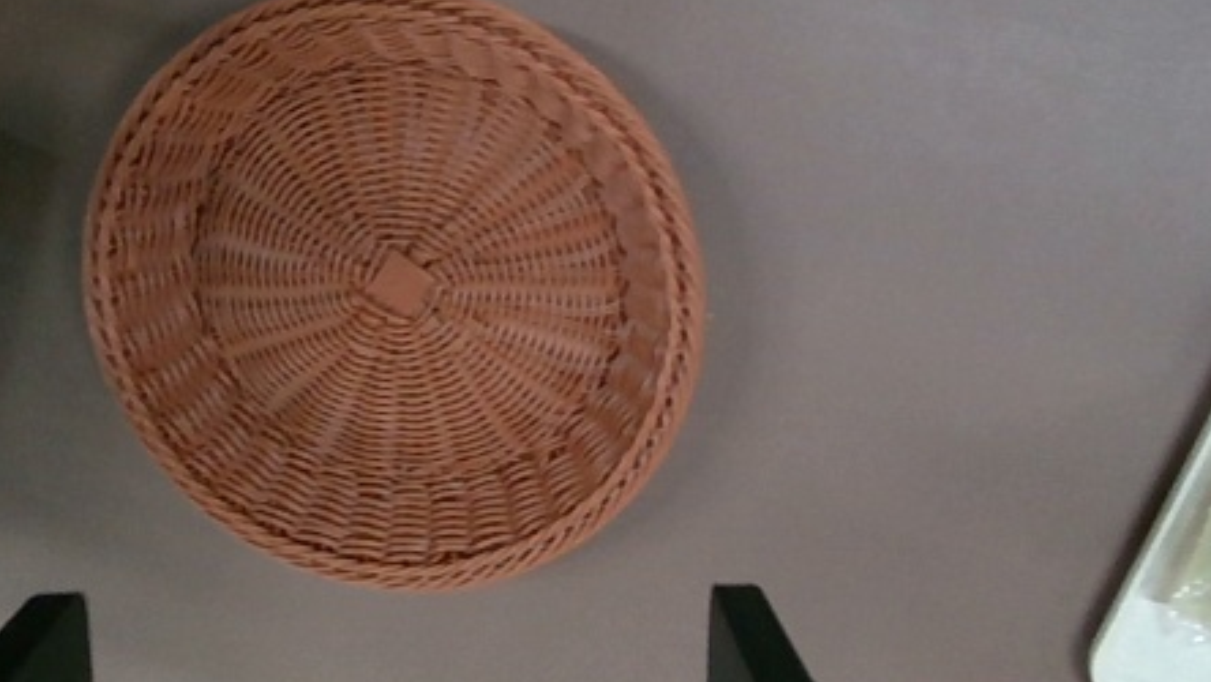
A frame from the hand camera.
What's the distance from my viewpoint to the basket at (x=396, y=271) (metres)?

That's 0.527 m.

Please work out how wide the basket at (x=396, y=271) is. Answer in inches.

My estimate is 11.4 in.

